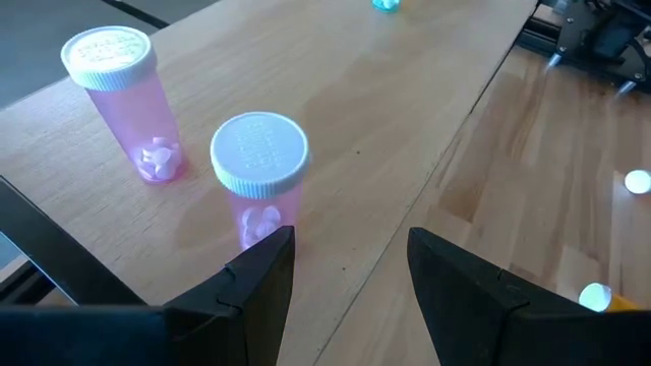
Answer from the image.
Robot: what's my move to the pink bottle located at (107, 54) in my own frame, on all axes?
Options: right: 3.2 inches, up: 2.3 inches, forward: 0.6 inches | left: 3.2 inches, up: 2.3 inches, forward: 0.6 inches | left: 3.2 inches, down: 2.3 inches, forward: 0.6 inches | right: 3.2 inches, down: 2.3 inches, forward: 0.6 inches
left: 3.2 inches, up: 2.3 inches, forward: 0.6 inches
